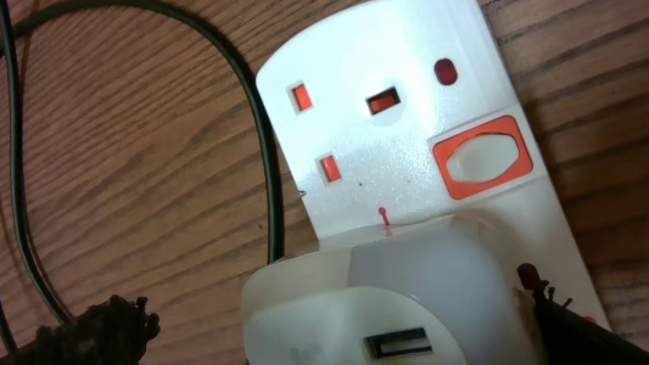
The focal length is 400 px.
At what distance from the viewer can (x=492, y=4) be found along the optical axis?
4.34 inches

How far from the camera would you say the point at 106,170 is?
197mm

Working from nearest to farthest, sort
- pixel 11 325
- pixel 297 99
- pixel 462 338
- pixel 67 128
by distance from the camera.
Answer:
pixel 462 338
pixel 297 99
pixel 67 128
pixel 11 325

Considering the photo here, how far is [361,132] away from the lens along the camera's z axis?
0.107 meters

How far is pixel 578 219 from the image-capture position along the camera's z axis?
0.361 feet

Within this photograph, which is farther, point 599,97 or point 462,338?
point 599,97

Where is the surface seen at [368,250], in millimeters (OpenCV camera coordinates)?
(9, 14, 84)

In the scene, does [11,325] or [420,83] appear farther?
[11,325]

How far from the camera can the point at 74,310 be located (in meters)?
0.230

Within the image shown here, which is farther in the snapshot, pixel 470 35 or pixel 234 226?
pixel 234 226

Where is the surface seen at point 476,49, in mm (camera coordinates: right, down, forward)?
(37, -33, 95)

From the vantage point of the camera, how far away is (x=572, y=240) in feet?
0.316

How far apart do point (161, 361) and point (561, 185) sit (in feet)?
0.656

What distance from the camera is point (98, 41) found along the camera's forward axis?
183 millimetres

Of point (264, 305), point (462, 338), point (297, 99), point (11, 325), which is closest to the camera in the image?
point (462, 338)

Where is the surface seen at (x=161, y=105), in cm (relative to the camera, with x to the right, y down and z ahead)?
(-7.1, -3.4, 17.3)

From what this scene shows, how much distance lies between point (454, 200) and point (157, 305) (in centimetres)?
16.2

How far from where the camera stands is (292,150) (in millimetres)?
118

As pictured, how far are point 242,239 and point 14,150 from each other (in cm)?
15.5

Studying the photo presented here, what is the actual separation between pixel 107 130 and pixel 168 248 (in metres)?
0.064

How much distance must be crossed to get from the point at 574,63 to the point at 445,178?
0.049 metres

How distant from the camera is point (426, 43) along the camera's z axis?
9.6cm

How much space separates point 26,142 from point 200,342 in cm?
14.7
